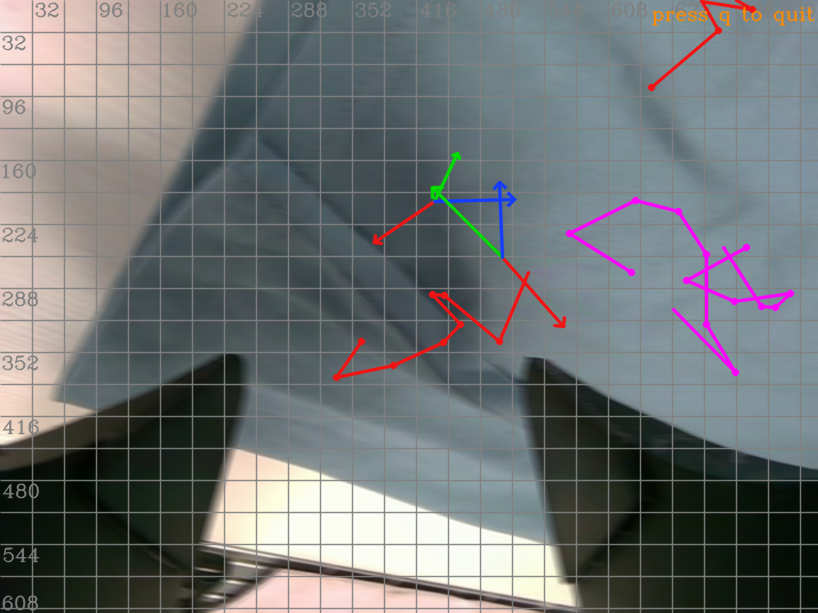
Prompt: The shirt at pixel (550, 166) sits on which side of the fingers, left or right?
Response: right

